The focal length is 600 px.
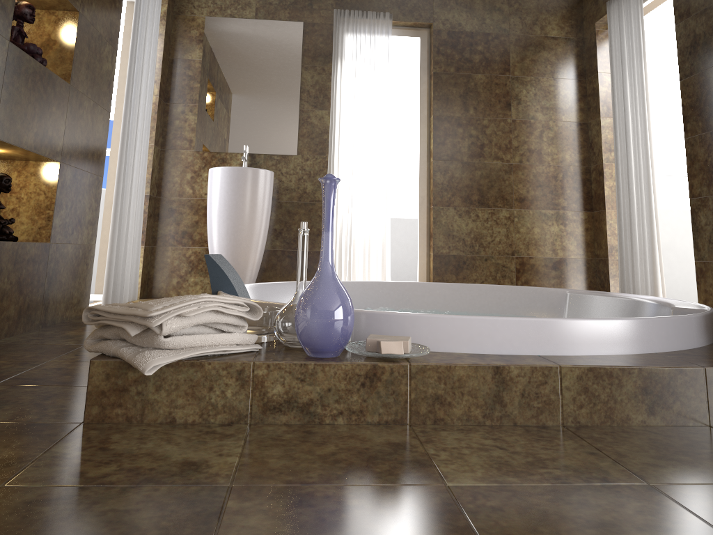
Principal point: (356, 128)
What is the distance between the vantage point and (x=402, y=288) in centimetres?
312

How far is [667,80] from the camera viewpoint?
453 cm

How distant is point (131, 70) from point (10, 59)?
4.40ft

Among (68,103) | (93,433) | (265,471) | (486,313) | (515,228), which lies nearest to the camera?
(265,471)

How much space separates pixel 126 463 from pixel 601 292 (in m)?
2.28

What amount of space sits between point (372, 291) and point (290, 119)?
6.24 ft

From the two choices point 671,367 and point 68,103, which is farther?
point 68,103

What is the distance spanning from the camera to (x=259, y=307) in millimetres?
1416

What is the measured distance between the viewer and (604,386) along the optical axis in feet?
4.33

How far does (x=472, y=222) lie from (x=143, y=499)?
393 cm

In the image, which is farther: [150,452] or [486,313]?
[486,313]

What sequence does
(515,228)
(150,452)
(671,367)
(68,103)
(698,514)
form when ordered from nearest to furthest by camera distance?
(698,514) < (150,452) < (671,367) < (68,103) < (515,228)

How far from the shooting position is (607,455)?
1.11m

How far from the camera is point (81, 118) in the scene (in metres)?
2.92

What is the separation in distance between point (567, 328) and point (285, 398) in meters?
0.70

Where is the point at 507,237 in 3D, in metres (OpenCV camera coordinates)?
(1.15, 0.83, 4.60)

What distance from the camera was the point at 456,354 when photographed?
1.43 metres

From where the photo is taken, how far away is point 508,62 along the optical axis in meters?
4.89

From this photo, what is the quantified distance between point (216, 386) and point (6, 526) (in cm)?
51

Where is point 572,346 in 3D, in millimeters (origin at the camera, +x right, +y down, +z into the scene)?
(524, 527, 1459)

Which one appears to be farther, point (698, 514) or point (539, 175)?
point (539, 175)

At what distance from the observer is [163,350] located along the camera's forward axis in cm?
125

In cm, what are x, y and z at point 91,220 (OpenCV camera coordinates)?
(-137, 47, 311)
